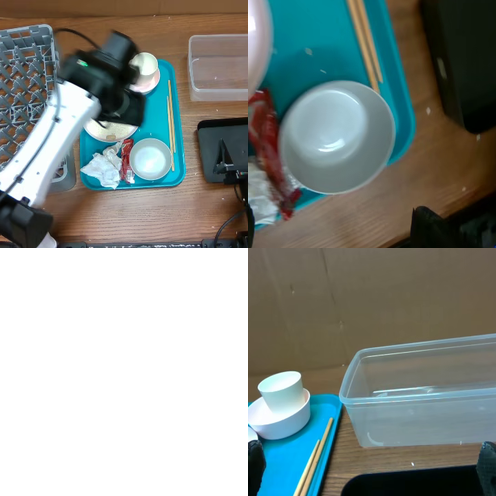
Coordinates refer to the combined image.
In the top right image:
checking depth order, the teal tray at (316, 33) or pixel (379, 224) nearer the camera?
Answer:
That would be the teal tray at (316, 33).
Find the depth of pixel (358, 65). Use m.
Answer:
0.297 metres.
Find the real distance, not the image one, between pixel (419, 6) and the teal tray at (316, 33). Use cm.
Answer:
That's roughly 12.5 centimetres.
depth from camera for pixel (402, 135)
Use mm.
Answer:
Close to 339 millimetres.
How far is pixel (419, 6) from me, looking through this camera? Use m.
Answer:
I'd say 0.309 metres.
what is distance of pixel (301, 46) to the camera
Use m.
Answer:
About 0.266 metres from the camera.
